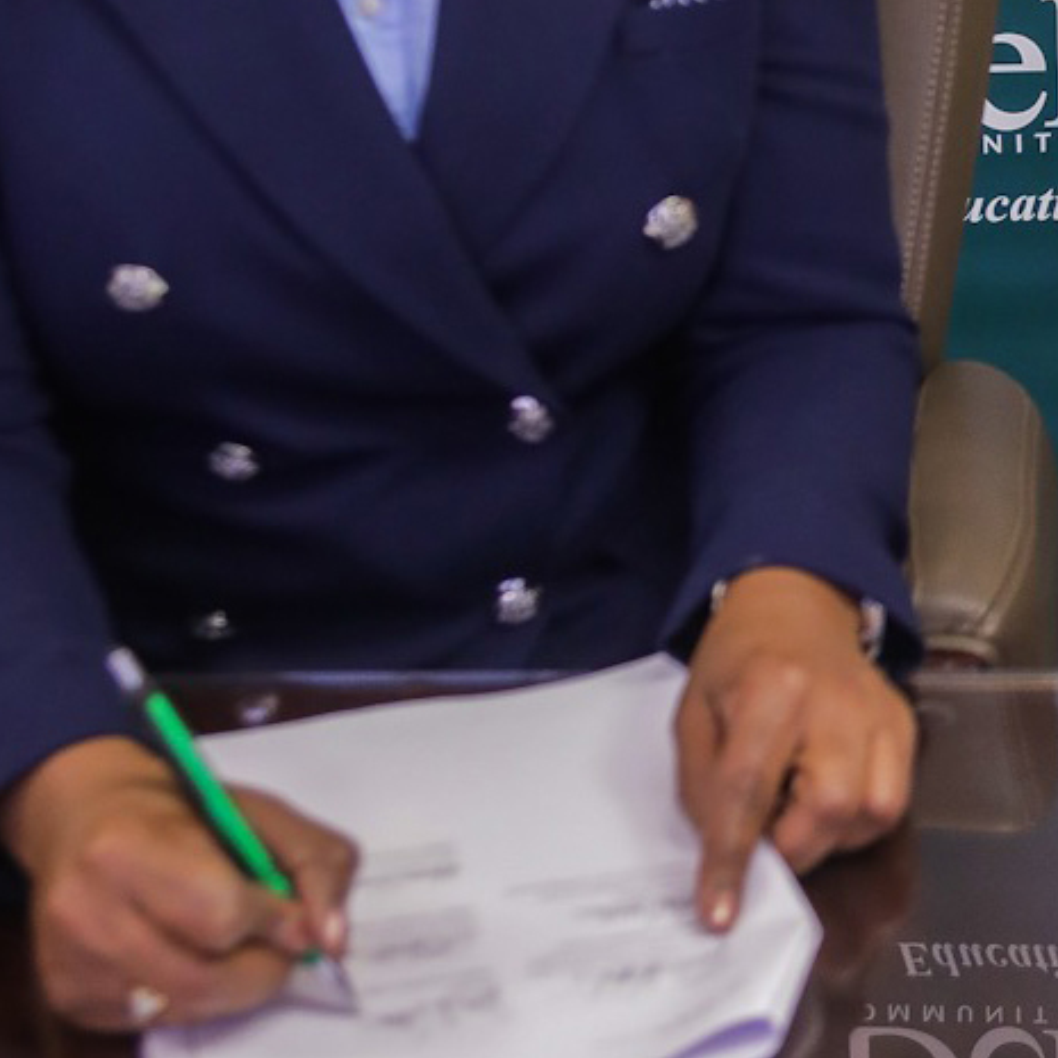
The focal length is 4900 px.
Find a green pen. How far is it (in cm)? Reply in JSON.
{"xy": [224, 817], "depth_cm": 146.8}
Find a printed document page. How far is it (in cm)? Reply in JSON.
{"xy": [483, 936], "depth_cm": 146.1}
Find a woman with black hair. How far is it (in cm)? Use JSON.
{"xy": [310, 21], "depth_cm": 170.0}
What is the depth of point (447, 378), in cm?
173.9
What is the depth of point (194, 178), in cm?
169.9
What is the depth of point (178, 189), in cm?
169.9
